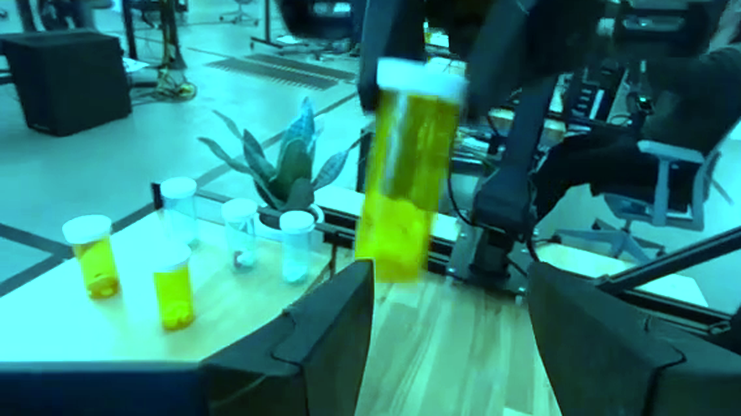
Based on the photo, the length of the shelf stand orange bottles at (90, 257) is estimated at 0.066 metres.
